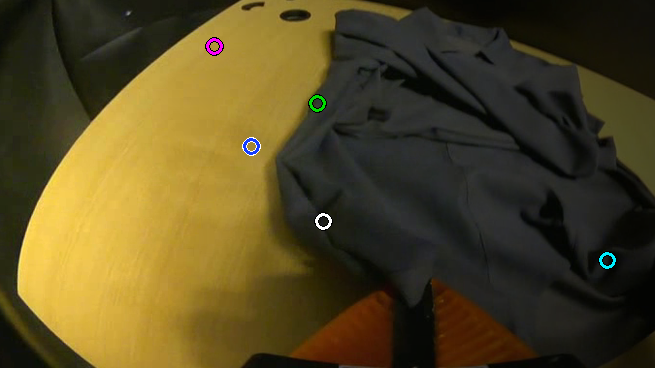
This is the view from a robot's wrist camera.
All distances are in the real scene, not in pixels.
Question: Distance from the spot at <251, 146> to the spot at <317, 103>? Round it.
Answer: 0.08 meters or so.

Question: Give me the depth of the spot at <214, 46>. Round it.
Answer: Roughly 0.41 meters from the viewpoint.

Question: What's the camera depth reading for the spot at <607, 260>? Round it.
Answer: Estimated at 0.19 meters.

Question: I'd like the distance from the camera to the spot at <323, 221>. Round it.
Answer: It's roughly 0.23 meters from the lens.

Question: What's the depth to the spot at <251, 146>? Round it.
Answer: Close to 0.30 meters.

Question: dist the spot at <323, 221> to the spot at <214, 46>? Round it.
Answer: roughly 0.36 meters

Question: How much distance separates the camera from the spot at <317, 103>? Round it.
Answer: Depth: 0.31 meters.

